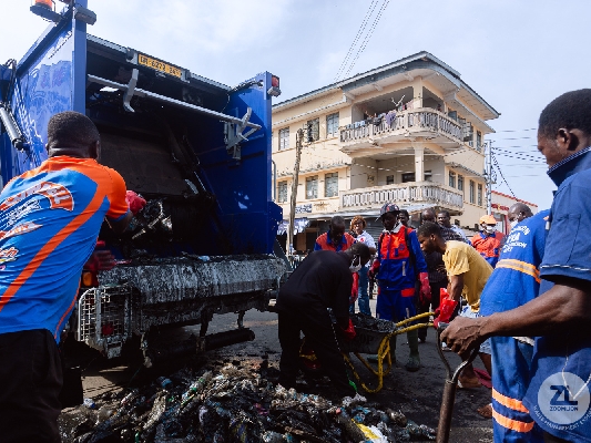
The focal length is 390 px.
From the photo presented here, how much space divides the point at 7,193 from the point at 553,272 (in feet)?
6.29

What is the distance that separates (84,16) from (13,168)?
180 cm

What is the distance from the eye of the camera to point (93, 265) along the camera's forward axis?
2529 millimetres

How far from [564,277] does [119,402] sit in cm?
293

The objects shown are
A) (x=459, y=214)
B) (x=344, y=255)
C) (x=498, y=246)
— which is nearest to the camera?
(x=344, y=255)

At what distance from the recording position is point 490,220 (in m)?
6.04

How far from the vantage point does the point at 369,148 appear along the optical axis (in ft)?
58.6

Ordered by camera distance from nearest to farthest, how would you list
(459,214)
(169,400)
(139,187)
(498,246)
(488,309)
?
(488,309)
(169,400)
(139,187)
(498,246)
(459,214)

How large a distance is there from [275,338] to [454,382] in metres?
3.74

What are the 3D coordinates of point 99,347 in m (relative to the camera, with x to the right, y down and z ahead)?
(-1.25, 0.80, 2.41)

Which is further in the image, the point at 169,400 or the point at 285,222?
the point at 285,222

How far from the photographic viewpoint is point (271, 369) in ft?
11.7

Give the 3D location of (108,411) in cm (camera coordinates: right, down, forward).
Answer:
(-131, 133, 265)

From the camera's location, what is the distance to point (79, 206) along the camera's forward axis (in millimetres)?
1473

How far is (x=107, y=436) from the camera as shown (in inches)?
90.8

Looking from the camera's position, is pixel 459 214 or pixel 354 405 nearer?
pixel 354 405

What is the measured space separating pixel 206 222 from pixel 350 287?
7.00 feet

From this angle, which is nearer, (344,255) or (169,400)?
(169,400)

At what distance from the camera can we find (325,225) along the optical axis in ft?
63.1

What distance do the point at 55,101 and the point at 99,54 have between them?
0.80m

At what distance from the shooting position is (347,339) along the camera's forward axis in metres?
3.25

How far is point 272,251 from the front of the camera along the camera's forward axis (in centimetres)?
401

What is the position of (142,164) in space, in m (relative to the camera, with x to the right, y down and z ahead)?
(-1.79, -0.67, 4.44)
